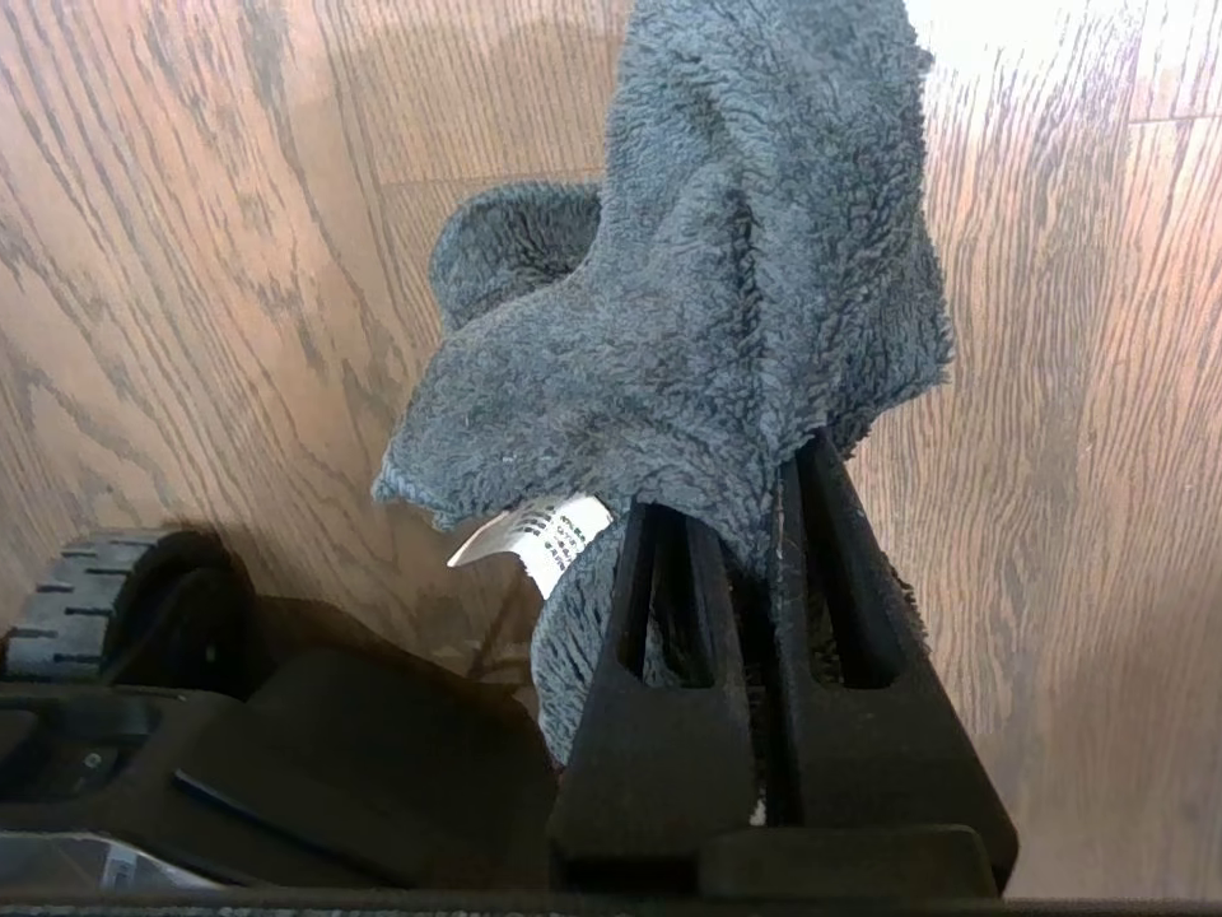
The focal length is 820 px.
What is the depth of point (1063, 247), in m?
0.425
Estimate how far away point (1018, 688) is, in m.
0.560
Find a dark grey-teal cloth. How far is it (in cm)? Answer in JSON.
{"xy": [691, 303], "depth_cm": 10.8}
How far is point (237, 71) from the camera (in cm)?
40.2
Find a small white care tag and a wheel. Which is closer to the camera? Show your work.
Small white care tag: pixel (544, 524), depth ≈ 13.0 cm
Wheel: pixel (136, 606), depth ≈ 44.7 cm
Depths: 13.0 < 44.7
Closer: small white care tag
